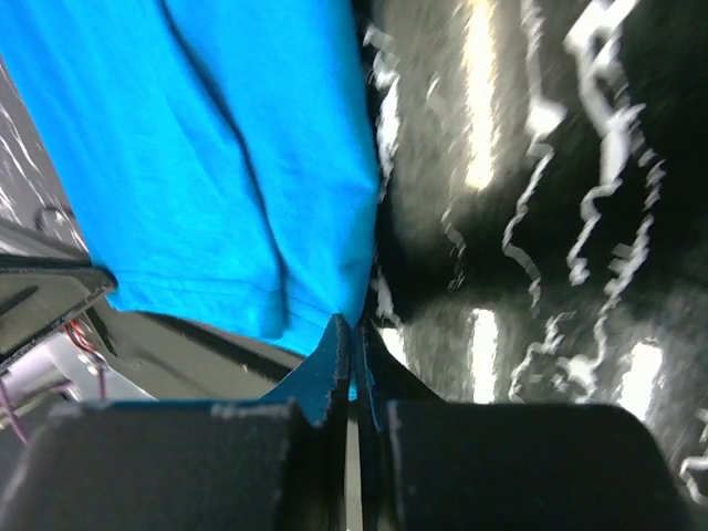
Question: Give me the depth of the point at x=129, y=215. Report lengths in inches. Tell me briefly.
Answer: Depth: 8.1 in.

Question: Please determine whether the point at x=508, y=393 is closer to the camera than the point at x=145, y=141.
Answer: Yep

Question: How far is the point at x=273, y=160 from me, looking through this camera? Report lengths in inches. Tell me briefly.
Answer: 5.3 in or so.

